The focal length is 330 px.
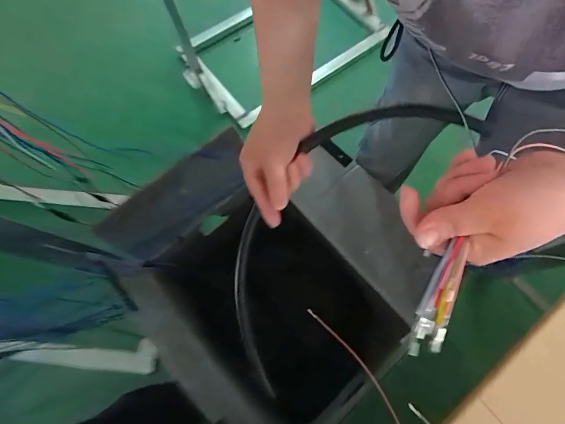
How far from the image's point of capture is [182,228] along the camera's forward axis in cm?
78.2

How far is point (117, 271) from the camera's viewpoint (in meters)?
0.713

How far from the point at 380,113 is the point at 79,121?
37.96 inches

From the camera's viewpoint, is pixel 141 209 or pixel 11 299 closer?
pixel 11 299

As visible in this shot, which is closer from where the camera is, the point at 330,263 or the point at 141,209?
the point at 141,209

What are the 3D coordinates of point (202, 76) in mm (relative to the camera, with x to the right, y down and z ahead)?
(-276, -475, 1190)

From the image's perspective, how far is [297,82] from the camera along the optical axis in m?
0.368

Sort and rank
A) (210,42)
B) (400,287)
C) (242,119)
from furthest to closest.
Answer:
(210,42) → (242,119) → (400,287)

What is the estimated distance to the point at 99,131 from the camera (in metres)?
1.113

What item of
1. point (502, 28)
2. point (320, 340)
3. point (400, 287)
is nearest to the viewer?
point (502, 28)

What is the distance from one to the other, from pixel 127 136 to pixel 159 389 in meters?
0.911

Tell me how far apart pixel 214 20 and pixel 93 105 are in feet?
1.983

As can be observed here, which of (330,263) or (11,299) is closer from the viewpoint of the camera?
(11,299)

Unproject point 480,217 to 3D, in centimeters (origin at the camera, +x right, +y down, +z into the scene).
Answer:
(12.7, 0.4, 20.0)

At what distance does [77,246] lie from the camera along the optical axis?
634 mm

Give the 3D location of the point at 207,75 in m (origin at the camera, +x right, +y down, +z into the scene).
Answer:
(-0.257, -0.480, 1.193)

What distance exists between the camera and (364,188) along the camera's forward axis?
78.0 cm

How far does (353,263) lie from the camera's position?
737mm

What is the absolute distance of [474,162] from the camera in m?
0.221

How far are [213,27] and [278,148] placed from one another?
1.278 m

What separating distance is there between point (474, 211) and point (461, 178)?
0.029m

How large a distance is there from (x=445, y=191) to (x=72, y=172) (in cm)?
61.6

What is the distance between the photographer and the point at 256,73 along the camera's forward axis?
1.558 m
